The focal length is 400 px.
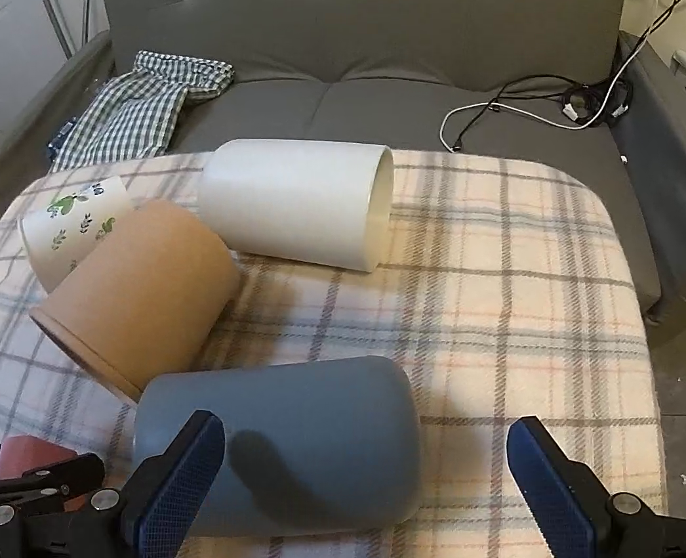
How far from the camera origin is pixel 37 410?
7.91 inches

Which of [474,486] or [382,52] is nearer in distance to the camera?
[474,486]

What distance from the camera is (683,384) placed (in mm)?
622

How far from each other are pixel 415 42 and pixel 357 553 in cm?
81.0

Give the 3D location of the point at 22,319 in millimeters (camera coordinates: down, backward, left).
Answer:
(26, -245, 256)

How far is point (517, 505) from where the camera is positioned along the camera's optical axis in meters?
0.15

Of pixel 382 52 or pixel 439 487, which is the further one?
pixel 382 52

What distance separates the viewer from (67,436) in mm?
191

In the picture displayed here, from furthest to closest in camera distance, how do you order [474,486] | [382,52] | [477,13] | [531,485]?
[382,52]
[477,13]
[474,486]
[531,485]

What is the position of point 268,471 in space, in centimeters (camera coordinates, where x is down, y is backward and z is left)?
(6.2, -11.9, 2.5)

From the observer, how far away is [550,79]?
664 mm

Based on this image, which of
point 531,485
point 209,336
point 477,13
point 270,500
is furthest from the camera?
point 477,13

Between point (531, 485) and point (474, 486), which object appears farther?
point (474, 486)

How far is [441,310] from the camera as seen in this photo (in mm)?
219

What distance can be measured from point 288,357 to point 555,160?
1.922 ft

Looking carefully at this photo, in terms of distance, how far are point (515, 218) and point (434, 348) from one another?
11.5cm

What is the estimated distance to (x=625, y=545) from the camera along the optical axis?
1.93 inches

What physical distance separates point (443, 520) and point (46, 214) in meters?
0.29

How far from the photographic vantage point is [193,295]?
18.0 cm

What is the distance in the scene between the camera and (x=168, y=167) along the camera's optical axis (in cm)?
32.2

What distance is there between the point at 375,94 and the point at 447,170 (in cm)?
51.9

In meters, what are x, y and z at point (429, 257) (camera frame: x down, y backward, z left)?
(-0.013, -0.241, -0.052)

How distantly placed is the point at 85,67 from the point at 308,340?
100.7cm
